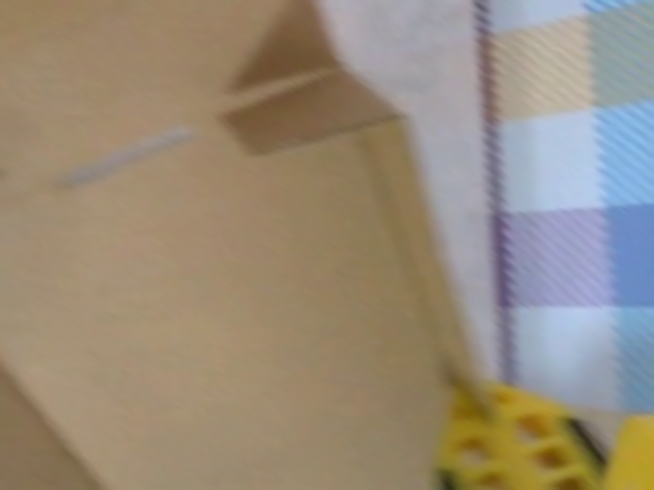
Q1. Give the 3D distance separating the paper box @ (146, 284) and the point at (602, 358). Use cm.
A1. 56.7cm

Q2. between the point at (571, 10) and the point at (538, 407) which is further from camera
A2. The point at (571, 10)

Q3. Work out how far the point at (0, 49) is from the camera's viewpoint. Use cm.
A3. 18.0cm

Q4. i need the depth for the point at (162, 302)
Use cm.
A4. 24.0cm

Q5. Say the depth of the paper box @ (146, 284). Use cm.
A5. 23.5cm

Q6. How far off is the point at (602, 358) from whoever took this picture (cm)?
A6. 71.3cm

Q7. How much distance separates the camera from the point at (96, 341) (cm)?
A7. 24.3cm

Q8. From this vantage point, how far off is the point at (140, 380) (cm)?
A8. 25.7cm

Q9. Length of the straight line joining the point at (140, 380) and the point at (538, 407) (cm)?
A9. 13.1cm

